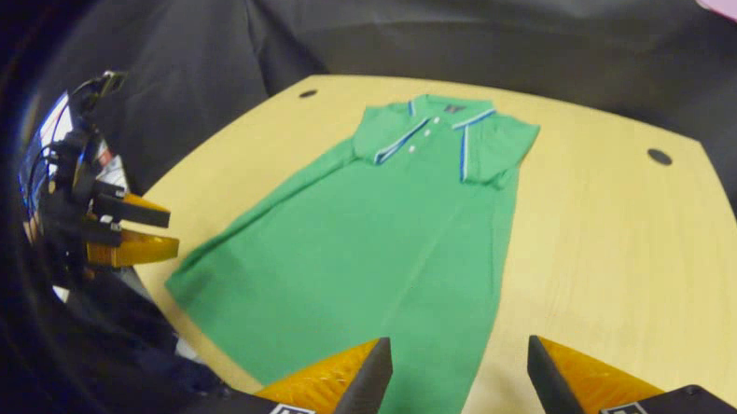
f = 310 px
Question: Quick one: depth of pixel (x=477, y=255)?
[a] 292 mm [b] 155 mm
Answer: [a] 292 mm

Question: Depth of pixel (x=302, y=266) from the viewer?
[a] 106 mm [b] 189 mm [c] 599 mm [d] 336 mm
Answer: [d] 336 mm

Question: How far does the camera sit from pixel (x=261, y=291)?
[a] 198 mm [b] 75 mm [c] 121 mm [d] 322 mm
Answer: [d] 322 mm

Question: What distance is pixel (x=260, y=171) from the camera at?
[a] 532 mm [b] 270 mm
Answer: [a] 532 mm

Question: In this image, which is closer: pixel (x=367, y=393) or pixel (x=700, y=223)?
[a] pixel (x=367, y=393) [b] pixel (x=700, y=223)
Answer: [a] pixel (x=367, y=393)

